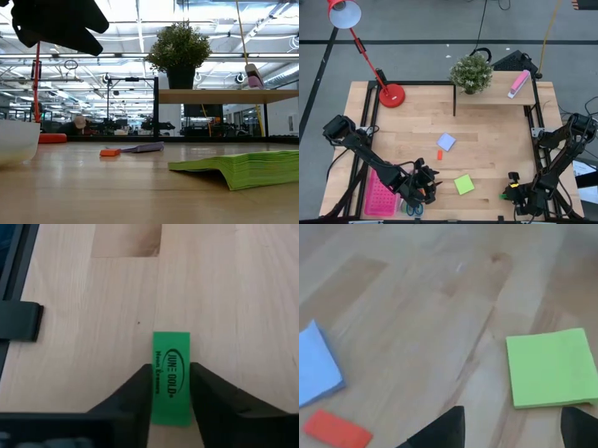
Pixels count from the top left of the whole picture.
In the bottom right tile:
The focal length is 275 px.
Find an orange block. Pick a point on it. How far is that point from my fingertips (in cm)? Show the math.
Where the fingertips would meet: at (515, 419), depth ≈ 11.0 cm
Orange block: at (337, 432), depth ≈ 20.9 cm
Ahead = object depth - fingertip depth = 20.9 - 11.0 = 9.9 cm
Right of the fingertips ≈ -12.7 cm
Down from the fingertips ≈ 2.7 cm
Total distance = √(ahead² + right² + down²) = √(9.9² + (-12.7)² + 2.7²) = 16.3 cm
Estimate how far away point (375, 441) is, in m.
0.213
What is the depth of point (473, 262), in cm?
34.1
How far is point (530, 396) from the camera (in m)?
0.234
